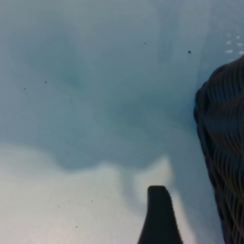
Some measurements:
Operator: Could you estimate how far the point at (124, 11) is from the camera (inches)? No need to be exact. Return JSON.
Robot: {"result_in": 8}
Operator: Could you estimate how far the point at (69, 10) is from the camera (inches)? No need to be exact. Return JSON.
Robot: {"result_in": 7}
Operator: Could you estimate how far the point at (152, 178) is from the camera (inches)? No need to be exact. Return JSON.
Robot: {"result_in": 8}
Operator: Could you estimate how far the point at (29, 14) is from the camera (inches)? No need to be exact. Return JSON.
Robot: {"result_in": 7}
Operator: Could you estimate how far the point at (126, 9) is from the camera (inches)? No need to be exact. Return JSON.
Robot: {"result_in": 8}
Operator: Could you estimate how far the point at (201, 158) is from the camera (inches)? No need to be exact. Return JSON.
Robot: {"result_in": 9}
